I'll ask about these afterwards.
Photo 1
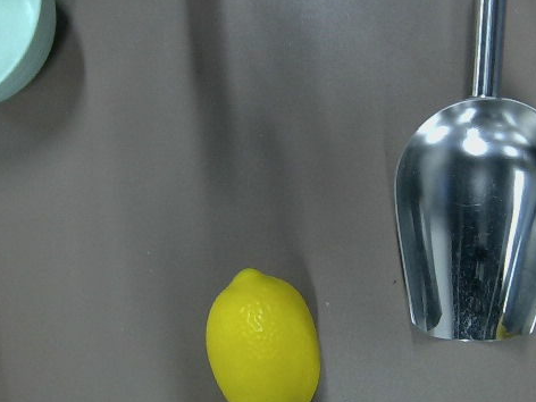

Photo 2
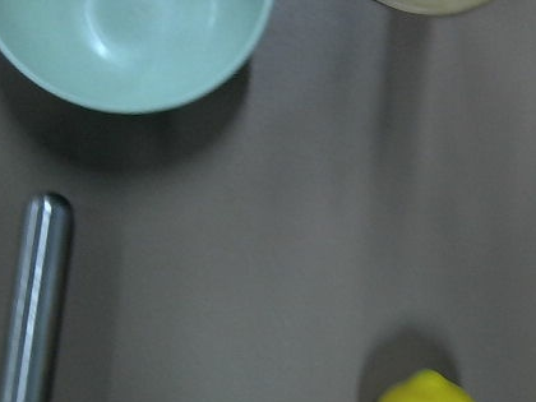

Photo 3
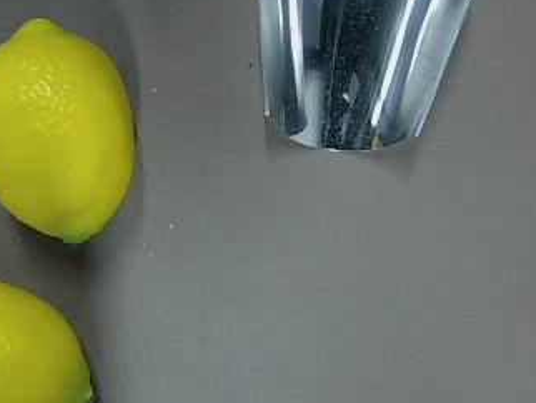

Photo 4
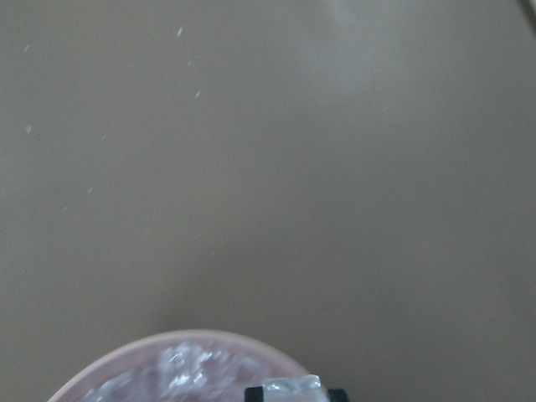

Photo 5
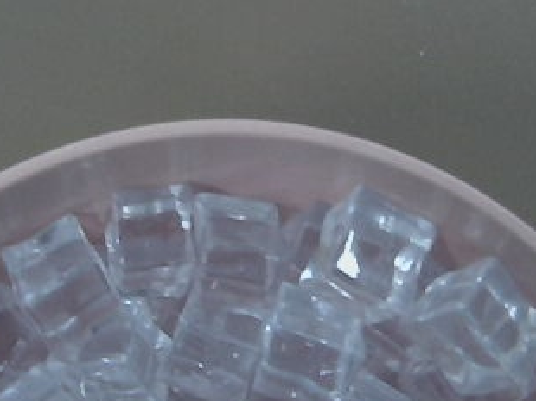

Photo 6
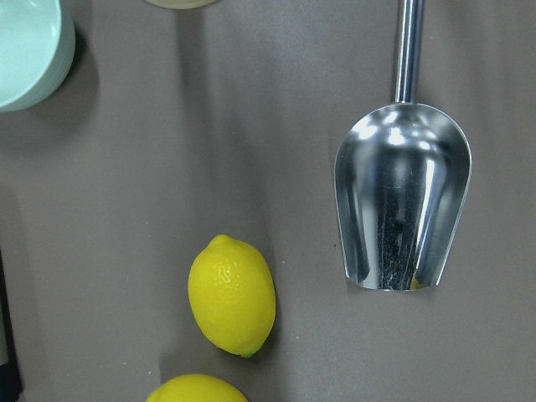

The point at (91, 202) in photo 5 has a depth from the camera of 7.6 inches.
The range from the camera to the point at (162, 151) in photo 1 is 14.5 inches.
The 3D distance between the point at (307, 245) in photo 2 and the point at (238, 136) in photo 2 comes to 2.9 inches.
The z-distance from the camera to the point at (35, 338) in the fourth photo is 11.9 inches.
